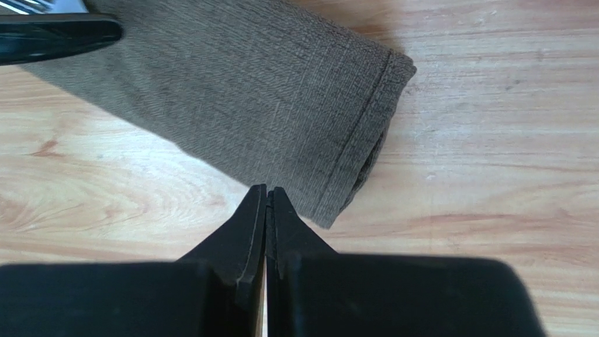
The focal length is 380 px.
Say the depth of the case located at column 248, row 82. 15.8 centimetres.
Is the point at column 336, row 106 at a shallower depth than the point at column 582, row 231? Yep.
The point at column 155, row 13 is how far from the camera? 15.6 centimetres.
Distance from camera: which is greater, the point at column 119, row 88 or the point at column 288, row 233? The point at column 119, row 88.
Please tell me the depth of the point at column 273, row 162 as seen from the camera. 17.0 centimetres.
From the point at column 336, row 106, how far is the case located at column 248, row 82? 3.9 centimetres.
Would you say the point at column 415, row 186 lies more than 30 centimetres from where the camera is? Nope.
